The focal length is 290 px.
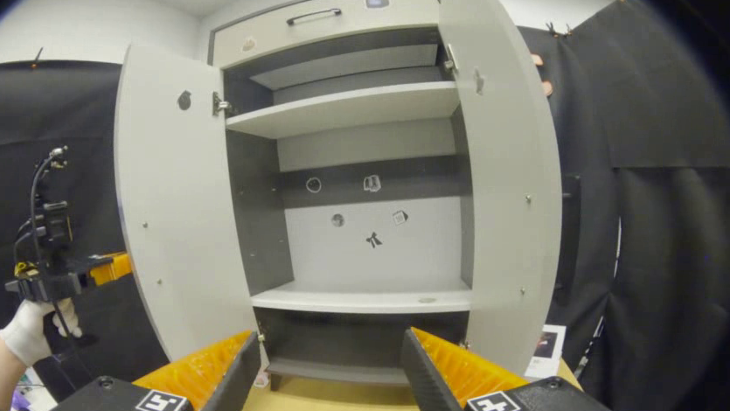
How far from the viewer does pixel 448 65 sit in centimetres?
44.0

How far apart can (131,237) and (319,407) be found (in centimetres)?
72.0

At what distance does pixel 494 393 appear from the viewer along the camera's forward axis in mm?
69

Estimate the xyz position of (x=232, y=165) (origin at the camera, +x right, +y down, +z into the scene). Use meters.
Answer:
(-0.299, -0.109, 0.589)

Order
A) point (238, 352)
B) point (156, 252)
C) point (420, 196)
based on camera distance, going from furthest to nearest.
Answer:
point (420, 196), point (156, 252), point (238, 352)

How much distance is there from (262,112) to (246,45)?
0.203m

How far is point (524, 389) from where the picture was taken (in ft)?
0.219

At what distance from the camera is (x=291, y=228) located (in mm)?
854

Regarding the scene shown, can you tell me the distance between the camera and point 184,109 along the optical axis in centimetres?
42.6

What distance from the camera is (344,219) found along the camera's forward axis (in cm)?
82.8

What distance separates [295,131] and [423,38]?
16.28 inches

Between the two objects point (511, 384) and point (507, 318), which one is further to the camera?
point (507, 318)

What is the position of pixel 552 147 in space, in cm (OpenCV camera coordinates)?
(15.4, -5.6, 18.8)

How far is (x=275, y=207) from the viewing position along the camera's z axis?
783 millimetres

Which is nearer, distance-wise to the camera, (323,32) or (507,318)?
(507,318)

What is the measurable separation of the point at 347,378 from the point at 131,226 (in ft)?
2.163

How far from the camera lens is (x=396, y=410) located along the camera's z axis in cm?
58.5

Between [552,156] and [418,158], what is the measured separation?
22.42 inches

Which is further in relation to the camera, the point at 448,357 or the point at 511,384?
the point at 448,357

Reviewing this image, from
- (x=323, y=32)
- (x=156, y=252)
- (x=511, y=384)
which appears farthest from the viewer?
(x=323, y=32)

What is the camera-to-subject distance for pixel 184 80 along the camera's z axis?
414mm

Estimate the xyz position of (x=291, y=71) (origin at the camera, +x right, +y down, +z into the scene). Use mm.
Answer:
(-176, -398, 633)

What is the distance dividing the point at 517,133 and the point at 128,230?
1.696ft
